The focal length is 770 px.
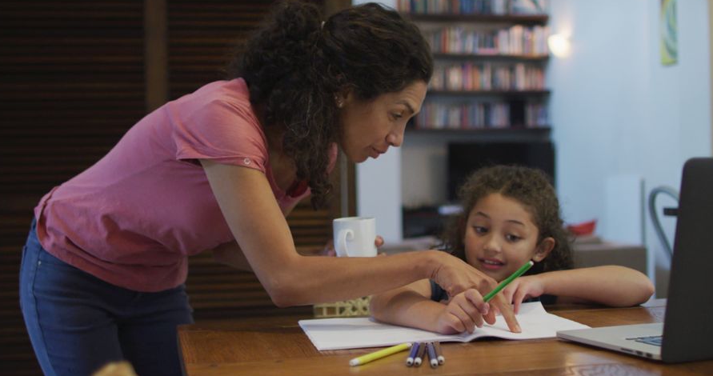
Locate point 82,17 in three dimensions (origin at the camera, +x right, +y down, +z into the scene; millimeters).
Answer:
(-1204, -750, 3406)

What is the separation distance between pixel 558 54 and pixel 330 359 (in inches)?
255

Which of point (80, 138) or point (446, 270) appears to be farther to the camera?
point (80, 138)

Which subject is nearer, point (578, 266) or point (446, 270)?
point (446, 270)

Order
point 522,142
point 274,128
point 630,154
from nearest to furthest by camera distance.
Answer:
1. point 274,128
2. point 630,154
3. point 522,142

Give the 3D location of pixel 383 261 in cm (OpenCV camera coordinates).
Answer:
(4, 11, 119)

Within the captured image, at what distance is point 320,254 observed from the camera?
309cm

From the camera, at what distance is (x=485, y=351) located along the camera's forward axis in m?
1.04

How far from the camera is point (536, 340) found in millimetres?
1112

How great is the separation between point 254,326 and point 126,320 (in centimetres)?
34

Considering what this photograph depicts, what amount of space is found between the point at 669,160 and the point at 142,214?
410 cm

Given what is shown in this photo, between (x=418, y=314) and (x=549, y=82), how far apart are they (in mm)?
6534

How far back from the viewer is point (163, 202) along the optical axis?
1.35 m

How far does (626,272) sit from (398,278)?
0.58m

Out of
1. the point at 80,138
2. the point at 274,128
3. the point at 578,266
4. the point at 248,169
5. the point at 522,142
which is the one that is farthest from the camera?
the point at 522,142

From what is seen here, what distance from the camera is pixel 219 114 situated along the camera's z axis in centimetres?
121

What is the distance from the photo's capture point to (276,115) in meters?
1.32

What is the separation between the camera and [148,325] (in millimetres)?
1540

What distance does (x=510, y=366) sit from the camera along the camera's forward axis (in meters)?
0.93

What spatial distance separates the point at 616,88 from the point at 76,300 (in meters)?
5.53

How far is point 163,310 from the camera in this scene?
1565mm

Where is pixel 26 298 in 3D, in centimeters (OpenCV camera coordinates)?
(-62, 21, 147)

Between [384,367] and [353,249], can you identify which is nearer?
[384,367]
